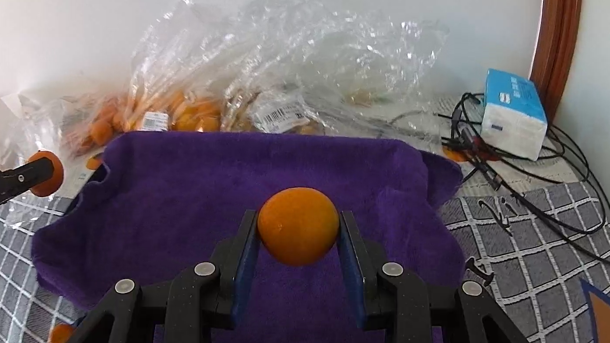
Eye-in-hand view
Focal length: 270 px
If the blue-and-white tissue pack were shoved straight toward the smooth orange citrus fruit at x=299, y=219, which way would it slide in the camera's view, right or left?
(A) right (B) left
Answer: (B)
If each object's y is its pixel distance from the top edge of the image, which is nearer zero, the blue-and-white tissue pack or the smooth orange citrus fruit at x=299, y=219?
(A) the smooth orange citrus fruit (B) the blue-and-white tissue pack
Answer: (B)
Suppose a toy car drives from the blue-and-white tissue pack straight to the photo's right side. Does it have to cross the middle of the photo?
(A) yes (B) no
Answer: (B)
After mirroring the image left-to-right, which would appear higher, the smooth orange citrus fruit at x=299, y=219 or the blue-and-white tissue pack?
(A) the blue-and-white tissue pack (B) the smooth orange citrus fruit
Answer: (A)
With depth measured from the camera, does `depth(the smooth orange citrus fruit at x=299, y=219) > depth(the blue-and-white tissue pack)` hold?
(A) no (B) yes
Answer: (A)
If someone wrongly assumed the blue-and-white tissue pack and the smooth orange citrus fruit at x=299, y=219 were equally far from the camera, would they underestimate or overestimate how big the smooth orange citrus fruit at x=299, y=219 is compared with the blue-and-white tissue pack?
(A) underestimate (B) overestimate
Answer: (B)
